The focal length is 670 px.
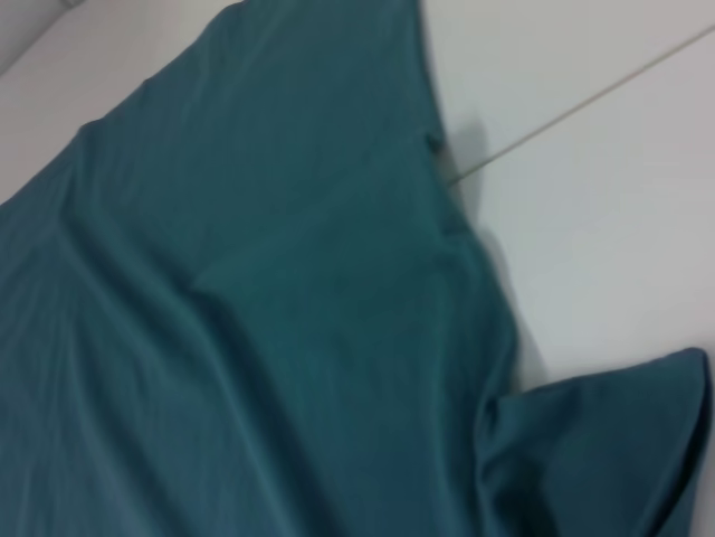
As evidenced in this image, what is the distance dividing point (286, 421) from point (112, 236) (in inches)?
10.80

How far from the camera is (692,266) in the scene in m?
0.24

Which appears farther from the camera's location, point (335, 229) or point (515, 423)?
point (335, 229)

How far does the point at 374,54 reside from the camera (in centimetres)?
41.1

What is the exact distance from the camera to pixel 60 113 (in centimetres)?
74.3

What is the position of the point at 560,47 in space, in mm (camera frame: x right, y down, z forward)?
(93, -106, 321)

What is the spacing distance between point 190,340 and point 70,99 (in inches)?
18.23

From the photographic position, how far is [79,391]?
457 mm

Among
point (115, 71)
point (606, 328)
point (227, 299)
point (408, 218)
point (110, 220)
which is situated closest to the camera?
point (606, 328)

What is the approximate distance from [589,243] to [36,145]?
0.67 m

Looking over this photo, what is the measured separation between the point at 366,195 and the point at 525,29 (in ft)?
0.38

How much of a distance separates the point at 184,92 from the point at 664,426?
0.46m

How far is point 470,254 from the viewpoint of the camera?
0.29 m

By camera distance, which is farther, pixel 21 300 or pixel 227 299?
pixel 21 300

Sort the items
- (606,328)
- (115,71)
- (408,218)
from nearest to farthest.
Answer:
(606,328), (408,218), (115,71)

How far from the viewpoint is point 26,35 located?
915 mm

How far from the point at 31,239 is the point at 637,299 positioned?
552 millimetres

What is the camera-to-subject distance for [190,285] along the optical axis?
428 mm

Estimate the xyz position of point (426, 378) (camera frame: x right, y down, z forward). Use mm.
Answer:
(26, 45, 284)

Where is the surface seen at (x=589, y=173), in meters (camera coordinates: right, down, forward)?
(0.093, -0.040, 0.280)

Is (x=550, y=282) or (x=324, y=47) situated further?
(x=324, y=47)

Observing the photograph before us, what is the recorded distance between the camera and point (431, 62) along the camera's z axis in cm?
37.5

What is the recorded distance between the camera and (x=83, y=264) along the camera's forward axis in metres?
0.53
